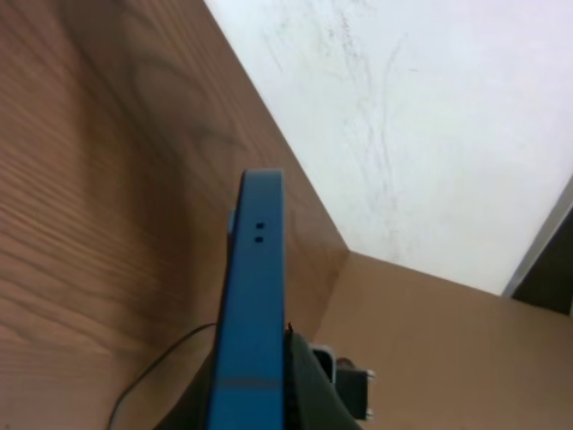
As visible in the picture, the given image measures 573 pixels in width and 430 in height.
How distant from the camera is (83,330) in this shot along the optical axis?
1.188ft

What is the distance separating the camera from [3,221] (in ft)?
0.894

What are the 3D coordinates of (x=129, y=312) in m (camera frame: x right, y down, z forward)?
(-0.170, 0.105, 0.410)

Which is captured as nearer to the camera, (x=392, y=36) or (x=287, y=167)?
(x=392, y=36)

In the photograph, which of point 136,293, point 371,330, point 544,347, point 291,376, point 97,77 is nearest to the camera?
point 291,376

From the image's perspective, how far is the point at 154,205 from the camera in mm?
403

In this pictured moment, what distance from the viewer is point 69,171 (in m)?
0.308

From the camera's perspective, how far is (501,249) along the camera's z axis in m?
0.661

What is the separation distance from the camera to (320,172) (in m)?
0.677

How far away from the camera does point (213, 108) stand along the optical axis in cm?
44.6

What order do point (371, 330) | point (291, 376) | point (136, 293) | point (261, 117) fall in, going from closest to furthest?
point (291, 376) < point (136, 293) < point (261, 117) < point (371, 330)

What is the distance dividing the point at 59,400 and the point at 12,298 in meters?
0.129

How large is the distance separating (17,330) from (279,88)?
376mm

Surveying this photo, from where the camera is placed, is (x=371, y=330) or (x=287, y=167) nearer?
(x=287, y=167)

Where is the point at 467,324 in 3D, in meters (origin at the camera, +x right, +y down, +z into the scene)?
(0.397, 0.242, 0.876)

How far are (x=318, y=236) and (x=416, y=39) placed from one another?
0.541 meters

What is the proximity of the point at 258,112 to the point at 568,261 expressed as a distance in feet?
2.052

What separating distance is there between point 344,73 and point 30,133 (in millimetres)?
297

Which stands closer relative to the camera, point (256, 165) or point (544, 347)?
point (256, 165)

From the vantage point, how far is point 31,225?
0.958ft

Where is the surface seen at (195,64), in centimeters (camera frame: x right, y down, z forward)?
(-9.6, -15.8, 40.3)

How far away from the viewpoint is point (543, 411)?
0.764 metres

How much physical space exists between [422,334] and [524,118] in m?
0.647
